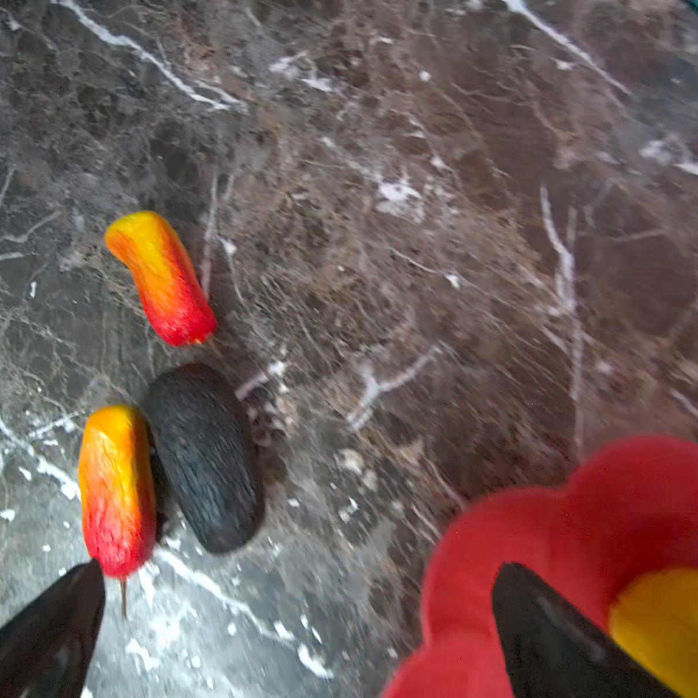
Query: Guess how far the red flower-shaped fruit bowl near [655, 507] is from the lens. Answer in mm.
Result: 196 mm
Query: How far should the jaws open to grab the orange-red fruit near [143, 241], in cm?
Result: 3.1 cm
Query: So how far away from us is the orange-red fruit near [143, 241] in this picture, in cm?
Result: 21.4 cm
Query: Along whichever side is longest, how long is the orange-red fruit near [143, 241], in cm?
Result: 7.8 cm
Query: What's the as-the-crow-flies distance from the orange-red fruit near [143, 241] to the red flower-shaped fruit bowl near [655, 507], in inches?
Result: 11.6 in
